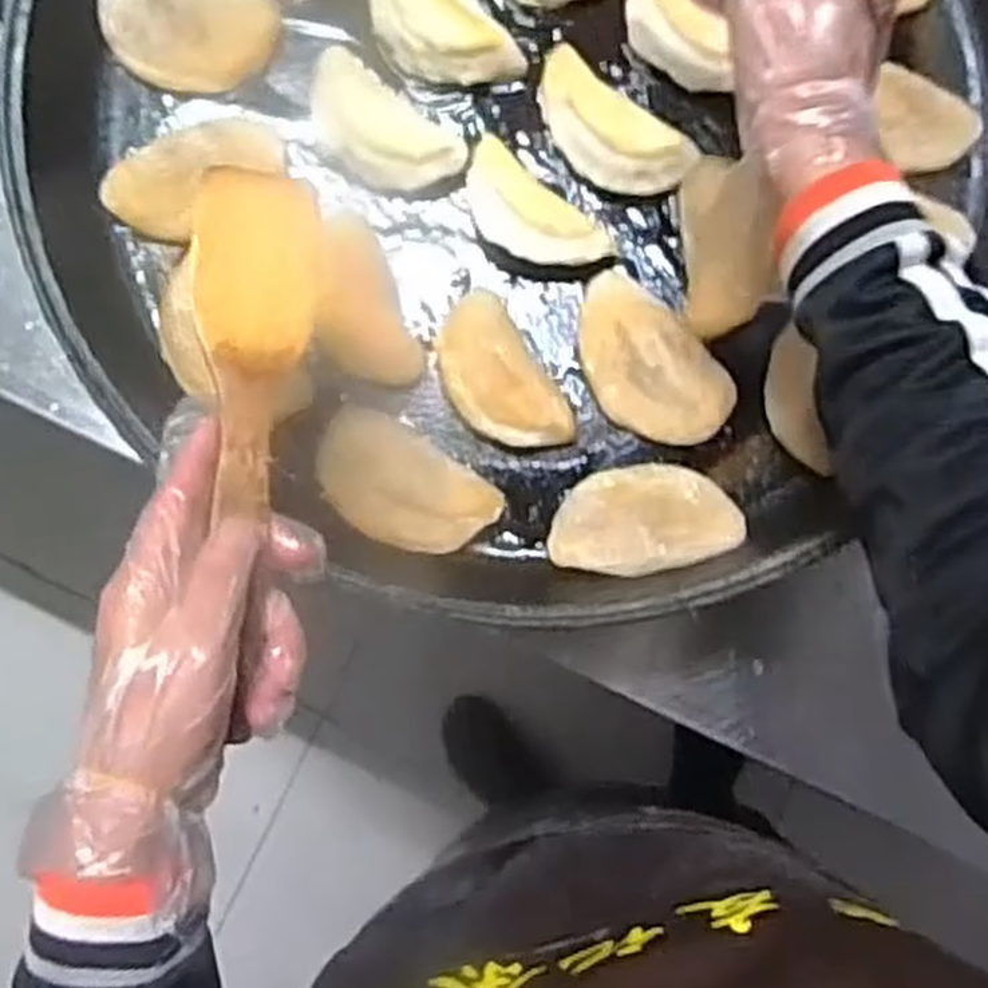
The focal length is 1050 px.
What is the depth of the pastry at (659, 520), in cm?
55.6
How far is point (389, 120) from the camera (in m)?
0.556
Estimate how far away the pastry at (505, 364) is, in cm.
56.1
